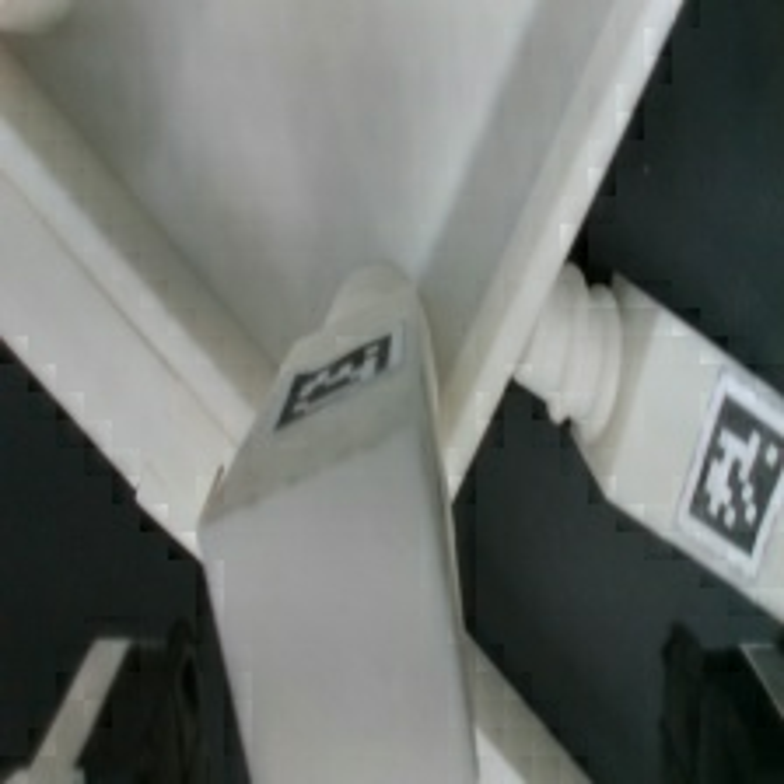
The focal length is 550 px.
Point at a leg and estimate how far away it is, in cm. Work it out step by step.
Pixel: (334, 526)
Endpoints: (201, 550), (448, 522)
Apparent size = sqrt((448 - 201)^2 + (550 - 522)^2) = 249 px
Actual size: about 3.3 cm
Depth = focal length * actual size / apparent size = 550 * 3.3 / 249 = 7.3 cm
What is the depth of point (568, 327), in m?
0.147
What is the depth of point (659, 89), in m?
0.160
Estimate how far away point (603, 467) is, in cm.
15.0
